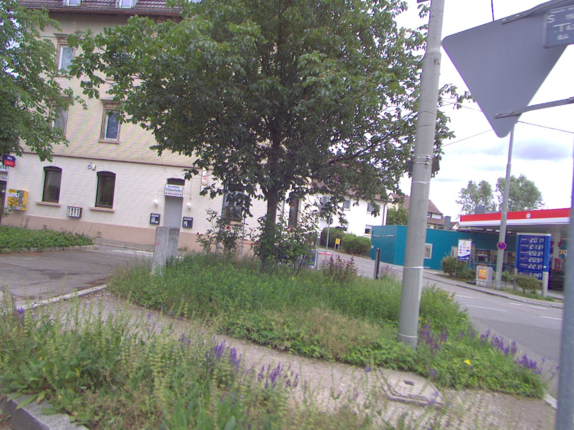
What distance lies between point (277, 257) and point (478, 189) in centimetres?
4794

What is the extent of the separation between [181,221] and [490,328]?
1457 cm

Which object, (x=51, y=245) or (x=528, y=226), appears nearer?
(x=51, y=245)

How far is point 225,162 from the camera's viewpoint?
815 cm

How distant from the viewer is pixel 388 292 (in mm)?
6829

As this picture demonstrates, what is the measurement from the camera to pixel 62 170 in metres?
18.6

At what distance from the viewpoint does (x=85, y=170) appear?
61.2ft

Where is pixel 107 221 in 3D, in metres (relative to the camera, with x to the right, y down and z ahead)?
(-9.55, 0.35, 18.47)

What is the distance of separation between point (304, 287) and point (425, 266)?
103 inches

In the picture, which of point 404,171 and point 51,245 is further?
point 51,245

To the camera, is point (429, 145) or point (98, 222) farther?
point (98, 222)

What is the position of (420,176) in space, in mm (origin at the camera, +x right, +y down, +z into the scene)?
(1774, -484, 4777)

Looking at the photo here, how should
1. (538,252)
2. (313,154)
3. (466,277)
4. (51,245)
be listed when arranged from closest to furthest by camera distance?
(313,154), (51,245), (538,252), (466,277)

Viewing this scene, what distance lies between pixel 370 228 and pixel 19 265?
43.9 metres

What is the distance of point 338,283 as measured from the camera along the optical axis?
6662mm

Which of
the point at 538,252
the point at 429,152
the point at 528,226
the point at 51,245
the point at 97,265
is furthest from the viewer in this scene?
the point at 528,226

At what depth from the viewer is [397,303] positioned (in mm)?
6335

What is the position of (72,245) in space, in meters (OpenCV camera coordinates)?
(-6.97, 0.97, 11.23)

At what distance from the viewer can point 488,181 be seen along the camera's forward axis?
48497 mm

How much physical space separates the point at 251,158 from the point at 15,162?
18.5m

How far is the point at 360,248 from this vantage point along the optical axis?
33659 mm

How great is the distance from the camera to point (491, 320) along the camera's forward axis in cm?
951

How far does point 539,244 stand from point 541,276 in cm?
169
